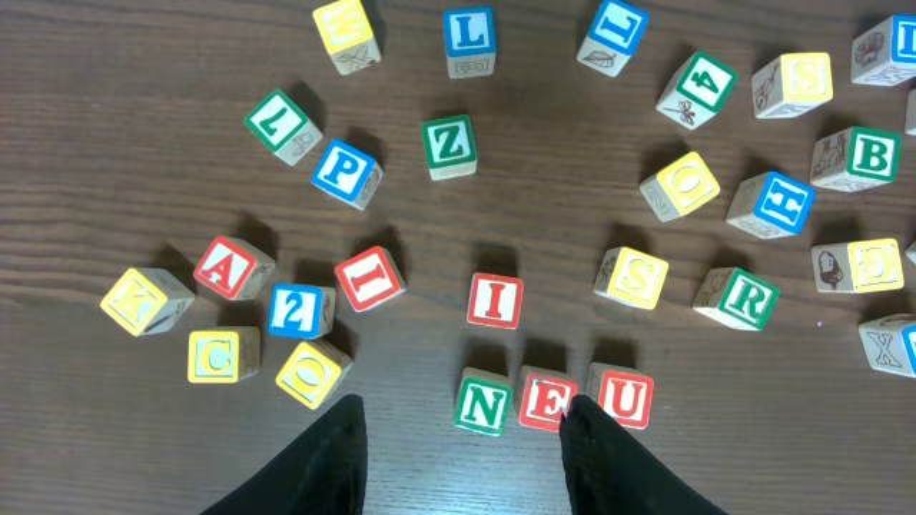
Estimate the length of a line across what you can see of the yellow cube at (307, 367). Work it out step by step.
True size ≈ 3.2 cm
Edges: (290, 356), (335, 386)
Size in the image = √((335 - 290)² + (386 - 356)²) = 54 px
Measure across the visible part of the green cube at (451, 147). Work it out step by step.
True size ≈ 3.0 cm
Edges: (425, 152), (474, 143)
Size in the image = √((474 - 425)² + (152 - 143)²) = 50 px
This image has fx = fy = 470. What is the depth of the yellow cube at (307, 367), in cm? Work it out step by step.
Depth = focal length · true size / size in the image = 470 · 3.2 / 54 = 27.9 cm
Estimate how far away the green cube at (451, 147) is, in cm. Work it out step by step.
Depth = focal length · true size / size in the image = 470 · 3.0 / 50 = 28.2 cm
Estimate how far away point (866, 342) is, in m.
0.30
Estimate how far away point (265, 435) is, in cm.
29.8
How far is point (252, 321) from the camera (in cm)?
30.3
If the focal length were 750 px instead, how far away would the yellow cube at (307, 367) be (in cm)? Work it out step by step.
Depth = focal length · true size / size in the image = 750 · 3.2 / 54 = 44.4 cm
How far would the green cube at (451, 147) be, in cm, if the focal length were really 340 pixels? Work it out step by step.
Depth = focal length · true size / size in the image = 340 · 3.0 / 50 = 20.4 cm
